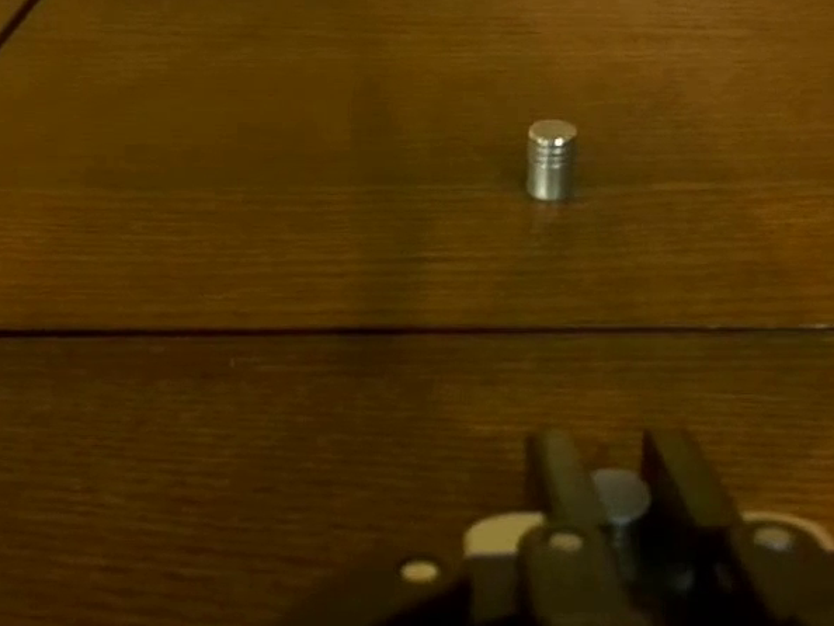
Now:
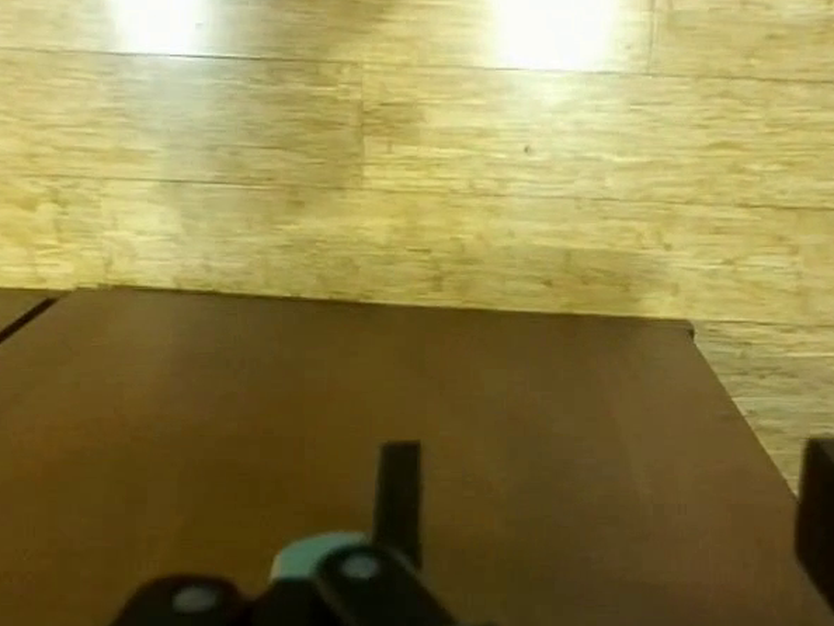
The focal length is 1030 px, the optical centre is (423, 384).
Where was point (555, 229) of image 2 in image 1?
out of view
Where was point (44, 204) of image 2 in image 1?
out of view
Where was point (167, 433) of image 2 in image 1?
out of view
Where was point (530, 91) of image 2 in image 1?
out of view
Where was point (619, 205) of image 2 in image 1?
out of view
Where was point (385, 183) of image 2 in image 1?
out of view
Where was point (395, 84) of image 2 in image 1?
out of view
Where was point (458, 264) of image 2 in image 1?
out of view
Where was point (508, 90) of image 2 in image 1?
out of view
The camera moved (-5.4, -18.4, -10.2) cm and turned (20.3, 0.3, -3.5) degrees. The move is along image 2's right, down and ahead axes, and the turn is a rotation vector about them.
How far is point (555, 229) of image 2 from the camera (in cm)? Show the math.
Match in image 1: out of view, so can't triangulate
Depth: about 118.4 cm
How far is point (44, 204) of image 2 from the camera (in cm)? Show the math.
Match in image 1: out of view, so can't triangulate
Depth: about 119.4 cm
